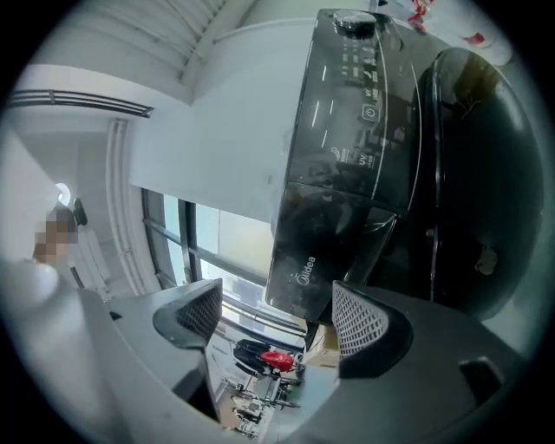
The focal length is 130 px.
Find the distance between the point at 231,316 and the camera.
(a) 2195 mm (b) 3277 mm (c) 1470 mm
(a)
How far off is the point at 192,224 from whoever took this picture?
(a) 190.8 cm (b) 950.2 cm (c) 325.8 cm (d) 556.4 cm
(a)
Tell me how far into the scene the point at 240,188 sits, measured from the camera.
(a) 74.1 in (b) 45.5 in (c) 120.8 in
(b)
